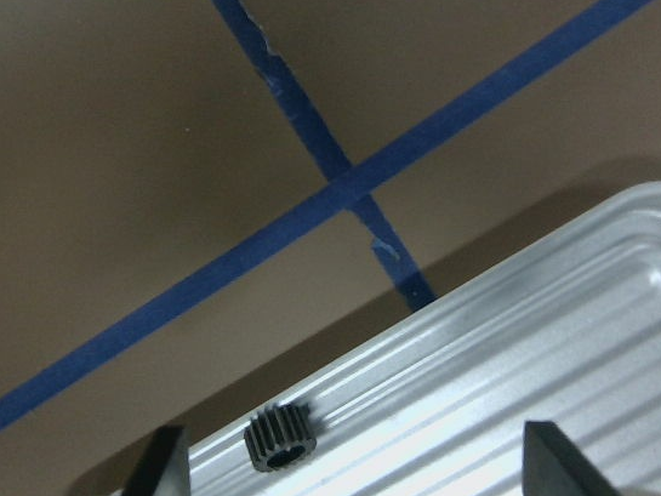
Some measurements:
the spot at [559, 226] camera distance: 18.7 cm.
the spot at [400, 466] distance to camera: 19.0 cm.
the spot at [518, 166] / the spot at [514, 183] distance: 0.6 cm.
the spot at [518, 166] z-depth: 18.7 cm.
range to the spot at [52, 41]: 19.7 cm.
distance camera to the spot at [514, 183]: 18.8 cm.
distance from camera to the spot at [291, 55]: 19.2 cm.
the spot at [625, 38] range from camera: 18.5 cm.
